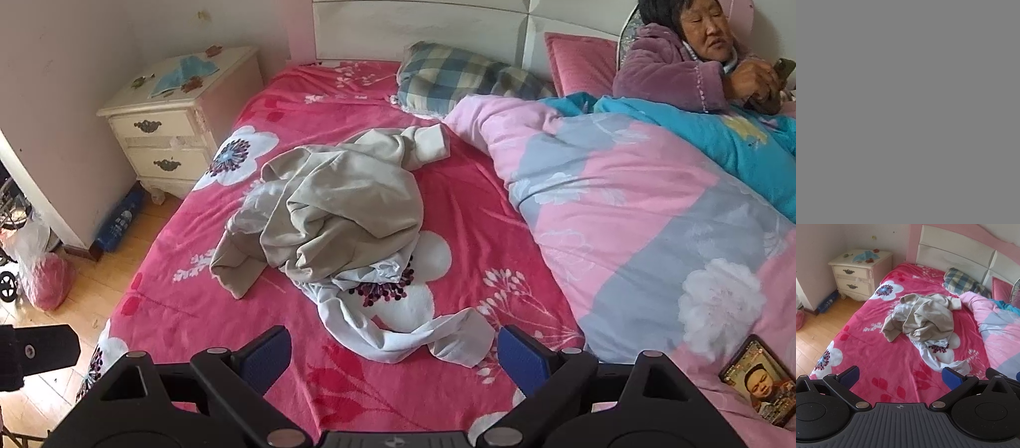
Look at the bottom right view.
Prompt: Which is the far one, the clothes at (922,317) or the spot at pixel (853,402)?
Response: the clothes at (922,317)

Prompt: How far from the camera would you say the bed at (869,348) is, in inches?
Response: 23.8 in

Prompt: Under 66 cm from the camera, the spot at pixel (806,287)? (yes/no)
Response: no

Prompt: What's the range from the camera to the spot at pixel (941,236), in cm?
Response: 79.2 cm

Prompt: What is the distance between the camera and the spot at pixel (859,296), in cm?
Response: 126.5 cm

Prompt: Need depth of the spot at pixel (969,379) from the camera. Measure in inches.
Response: 3.6 in

